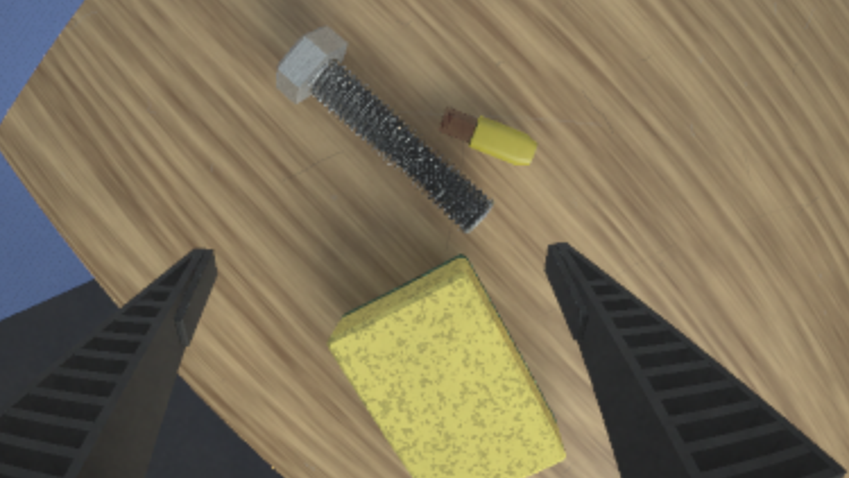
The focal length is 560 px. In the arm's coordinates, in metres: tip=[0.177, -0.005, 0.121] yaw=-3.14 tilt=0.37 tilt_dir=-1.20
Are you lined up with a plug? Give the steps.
Plug: at (490, 137)
Going straight down, the gripper lands at: (415, 196)
Error right in the picture ≈ 0.033 m
Error up in the picture ≈ 0.028 m
Picture right, in the arm's axes = (cos(yaw), sin(yaw)) = (cos(-3.14), sin(-3.14)) = (-1.000, -0.002)
Picture up, in the arm's axes = (-sin(yaw), cos(yaw)) = (0.002, -1.000)
Move = error right * picture right + error up * picture up = 0.033 * (-1.000, -0.002) + 0.028 * (0.002, -1.000) = (-0.033, -0.028) m
New position = tip + move = (0.177, -0.005) + (-0.033, -0.028) = (0.144, -0.033) m
Length of the move = sqrt((-0.033)^2 + (-0.028)^2) = 0.043 m
Lined up (within 0.02 m)? 0.043 >= 0.02, so no
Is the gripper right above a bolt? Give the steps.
Bolt: at (376, 123)
Going straight down, the gripper lands at: (415, 196)
Error right in the picture ≈ -0.015 m
Error up in the picture ≈ 0.035 m
Picture right, in the arm's axes = (cos(yaw), sin(yaw)) = (cos(-3.14), sin(-3.14)) = (-1.000, -0.002)
Picture up, in the arm's axes = (-sin(yaw), cos(yaw)) = (0.002, -1.000)
Move = error right * picture right + error up * picture up = -0.015 * (-1.000, -0.002) + 0.035 * (0.002, -1.000) = (0.015, -0.035) m
New position = tip + move = (0.177, -0.005) + (0.015, -0.035) = (0.192, -0.040) m
Length of the move = sqrt(0.015^2 + (-0.035)^2) = 0.038 m
Lined up (within 0.02 m)? 0.038 >= 0.02, so no
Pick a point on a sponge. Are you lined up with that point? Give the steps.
Sponge: at (447, 386)
Going straight down, the gripper lands at: (415, 196)
Error right in the picture ≈ 0.017 m
Error up in the picture ≈ -0.077 m
Picture right, in the arm's axes = (cos(yaw), sin(yaw)) = (cos(-3.14), sin(-3.14)) = (-1.000, -0.002)
Picture up, in the arm's axes = (-sin(yaw), cos(yaw)) = (0.002, -1.000)
Move = error right * picture right + error up * picture up = 0.017 * (-1.000, -0.002) + (-0.077) * (0.002, -1.000) = (-0.017, 0.077) m
New position = tip + move = (0.177, -0.005) + (-0.017, 0.077) = (0.160, 0.072) m
Length of the move = sqrt((-0.017)^2 + 0.077^2) = 0.079 m
Lined up (within 0.02 m)? 0.079 >= 0.02, so no
